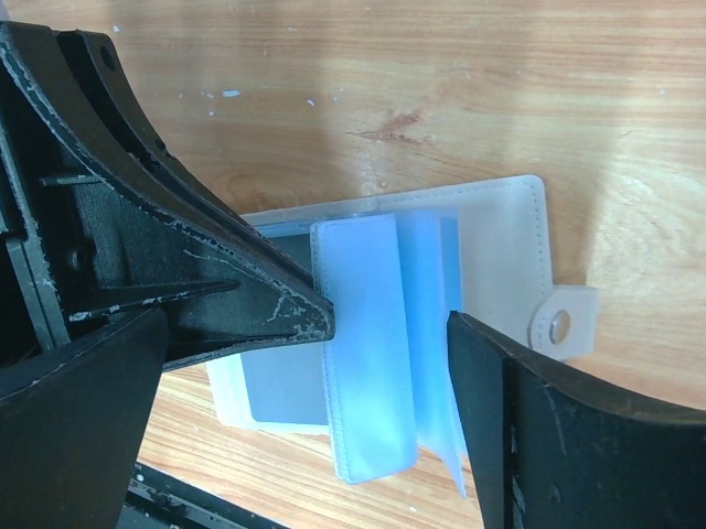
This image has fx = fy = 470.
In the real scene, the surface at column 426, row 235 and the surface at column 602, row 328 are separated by 71 millimeters, point to point.
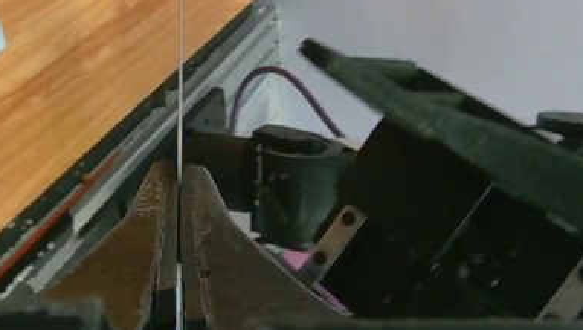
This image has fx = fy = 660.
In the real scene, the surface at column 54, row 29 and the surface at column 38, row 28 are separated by 14 millimeters, point to point.
